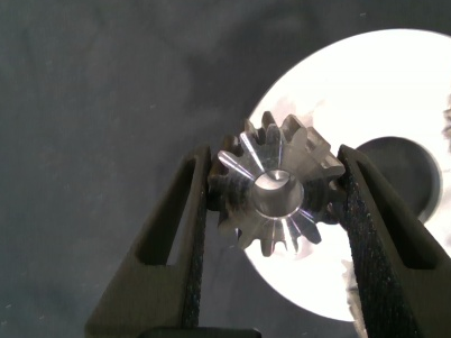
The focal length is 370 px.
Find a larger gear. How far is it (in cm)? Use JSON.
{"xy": [273, 191], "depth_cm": 11.1}
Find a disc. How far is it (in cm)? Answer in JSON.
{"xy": [368, 90], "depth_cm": 15.5}
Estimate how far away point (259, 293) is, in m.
0.189
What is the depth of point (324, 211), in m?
0.113
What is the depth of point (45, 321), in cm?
19.1
